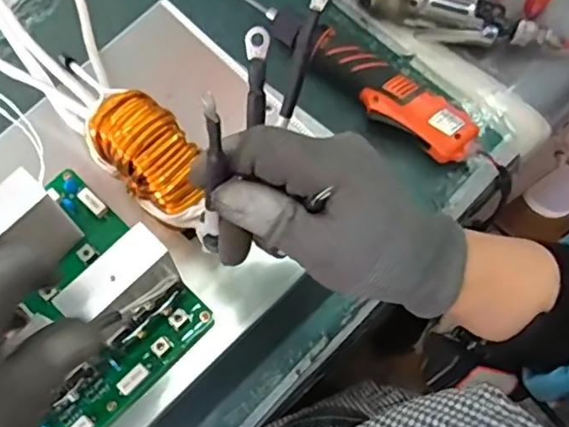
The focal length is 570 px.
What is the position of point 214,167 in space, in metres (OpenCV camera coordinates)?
(-0.033, -0.020, 0.272)

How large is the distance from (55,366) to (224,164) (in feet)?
0.40

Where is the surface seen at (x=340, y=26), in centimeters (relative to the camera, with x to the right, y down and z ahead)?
(5.5, -19.0, 64.0)

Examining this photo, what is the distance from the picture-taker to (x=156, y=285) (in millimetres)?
356

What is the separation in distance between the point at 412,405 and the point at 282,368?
0.802 ft

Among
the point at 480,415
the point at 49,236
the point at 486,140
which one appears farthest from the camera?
the point at 486,140

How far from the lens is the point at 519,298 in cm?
31.9

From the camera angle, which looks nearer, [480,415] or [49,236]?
[480,415]

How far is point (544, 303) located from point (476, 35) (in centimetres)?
37.6

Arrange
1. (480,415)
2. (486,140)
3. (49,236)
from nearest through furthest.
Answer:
(480,415) → (49,236) → (486,140)

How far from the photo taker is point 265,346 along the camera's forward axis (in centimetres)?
51.7

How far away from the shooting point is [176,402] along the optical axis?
50.2 centimetres

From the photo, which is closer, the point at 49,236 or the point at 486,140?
the point at 49,236

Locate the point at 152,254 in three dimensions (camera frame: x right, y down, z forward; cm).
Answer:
(-7.7, 2.4, 32.9)

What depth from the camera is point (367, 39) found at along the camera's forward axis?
641 millimetres

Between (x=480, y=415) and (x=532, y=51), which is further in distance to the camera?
(x=532, y=51)

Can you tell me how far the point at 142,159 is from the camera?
35.0 centimetres

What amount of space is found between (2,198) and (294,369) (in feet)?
0.97

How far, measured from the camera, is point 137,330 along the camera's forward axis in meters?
0.37

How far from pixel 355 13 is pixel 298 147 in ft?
1.36

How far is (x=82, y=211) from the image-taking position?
422mm

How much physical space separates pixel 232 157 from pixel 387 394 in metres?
0.26

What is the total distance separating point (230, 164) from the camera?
284 millimetres
